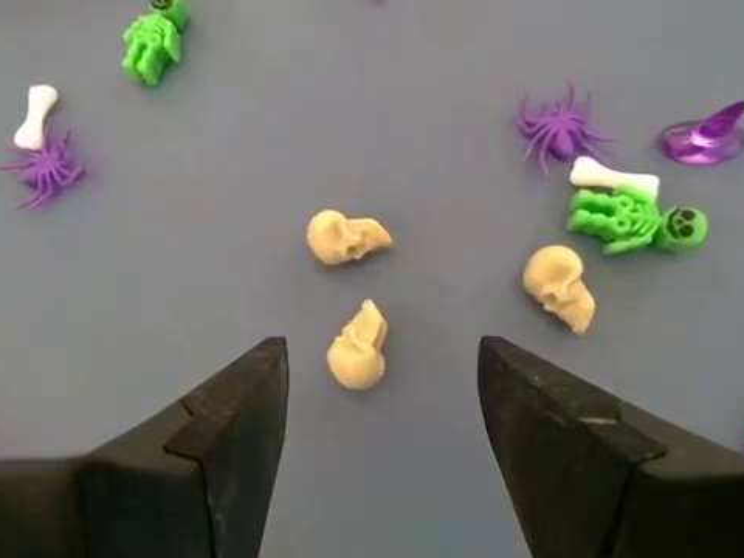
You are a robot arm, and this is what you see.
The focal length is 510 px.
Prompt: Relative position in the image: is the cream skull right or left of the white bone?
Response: left

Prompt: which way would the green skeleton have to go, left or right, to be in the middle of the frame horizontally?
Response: left

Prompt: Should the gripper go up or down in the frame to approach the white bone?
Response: up

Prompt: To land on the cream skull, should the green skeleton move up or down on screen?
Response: down

